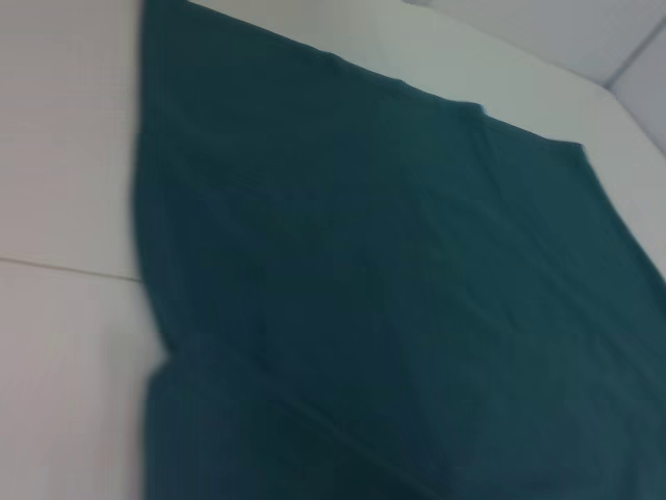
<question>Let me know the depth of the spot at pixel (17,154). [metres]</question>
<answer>About 0.350m</answer>
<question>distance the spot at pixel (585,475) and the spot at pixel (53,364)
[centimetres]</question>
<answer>About 30.8cm</answer>
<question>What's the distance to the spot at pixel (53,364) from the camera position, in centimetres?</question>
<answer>About 27.6cm</answer>
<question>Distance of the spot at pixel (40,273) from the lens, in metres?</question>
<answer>About 0.303m</answer>
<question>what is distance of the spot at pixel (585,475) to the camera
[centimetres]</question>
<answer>About 38.7cm</answer>
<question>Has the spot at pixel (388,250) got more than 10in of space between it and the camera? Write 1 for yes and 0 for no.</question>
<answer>1</answer>
